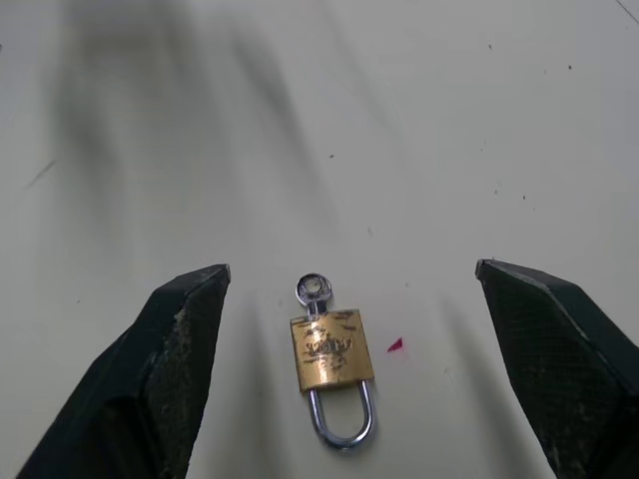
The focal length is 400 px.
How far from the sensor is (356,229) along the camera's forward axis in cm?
15.9

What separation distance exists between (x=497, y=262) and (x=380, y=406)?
0.062m

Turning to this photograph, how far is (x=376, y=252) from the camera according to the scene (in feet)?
0.507

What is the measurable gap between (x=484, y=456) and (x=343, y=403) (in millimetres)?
47

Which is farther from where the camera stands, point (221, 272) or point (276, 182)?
point (276, 182)

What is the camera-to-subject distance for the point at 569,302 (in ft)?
0.228

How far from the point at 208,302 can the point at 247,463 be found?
0.061m

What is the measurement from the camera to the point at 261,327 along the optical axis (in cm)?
13.6

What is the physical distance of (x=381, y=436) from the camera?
0.123 metres

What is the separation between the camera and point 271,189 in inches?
6.46

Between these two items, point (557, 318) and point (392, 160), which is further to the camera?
point (392, 160)

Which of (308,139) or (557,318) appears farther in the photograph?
(308,139)

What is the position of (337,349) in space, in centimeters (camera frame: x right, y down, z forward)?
(0.8, 3.6, 12.8)

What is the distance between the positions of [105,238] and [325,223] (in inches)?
3.35

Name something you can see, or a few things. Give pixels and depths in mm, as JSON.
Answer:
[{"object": "brass padlock", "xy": [331, 360], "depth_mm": 126}]

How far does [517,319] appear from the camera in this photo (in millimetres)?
83

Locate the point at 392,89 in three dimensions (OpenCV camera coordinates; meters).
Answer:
(0.041, -0.078, 0.201)

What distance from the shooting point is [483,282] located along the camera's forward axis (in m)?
0.101
